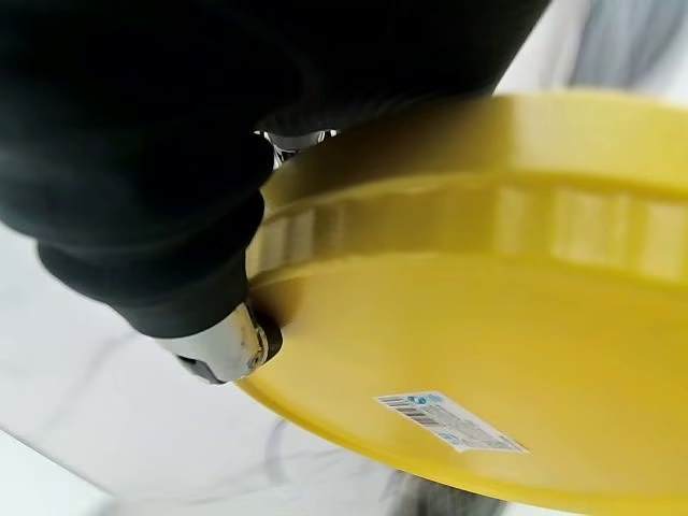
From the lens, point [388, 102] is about 75 mm away.
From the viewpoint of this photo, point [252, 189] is 61 mm away.
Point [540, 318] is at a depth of 85 mm.
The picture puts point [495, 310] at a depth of 86 mm.
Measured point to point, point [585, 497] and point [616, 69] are 399 mm apart.
